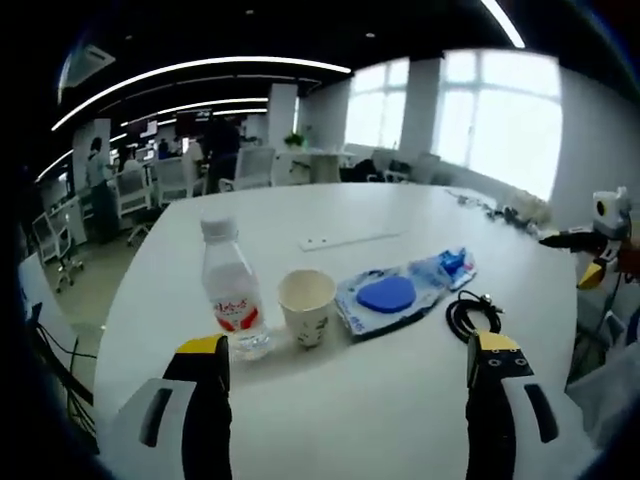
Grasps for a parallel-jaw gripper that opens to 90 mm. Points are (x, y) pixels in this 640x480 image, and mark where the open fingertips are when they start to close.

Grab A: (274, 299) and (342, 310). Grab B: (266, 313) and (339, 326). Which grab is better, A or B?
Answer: A

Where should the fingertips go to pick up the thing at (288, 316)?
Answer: [[274, 299], [342, 311]]

